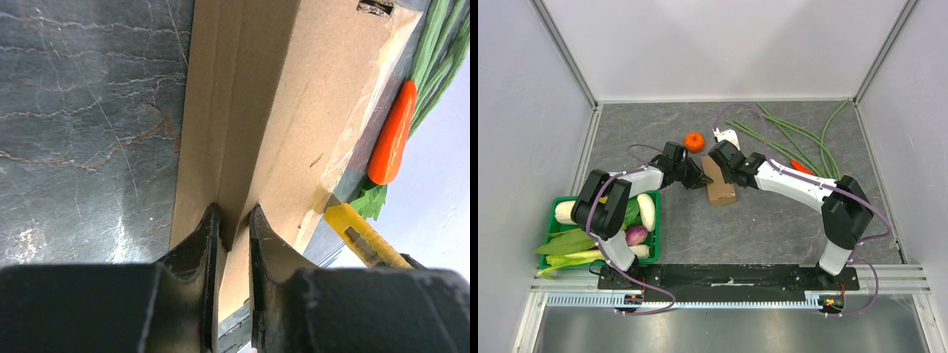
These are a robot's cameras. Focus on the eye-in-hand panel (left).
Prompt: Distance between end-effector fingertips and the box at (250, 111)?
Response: 6.4 centimetres

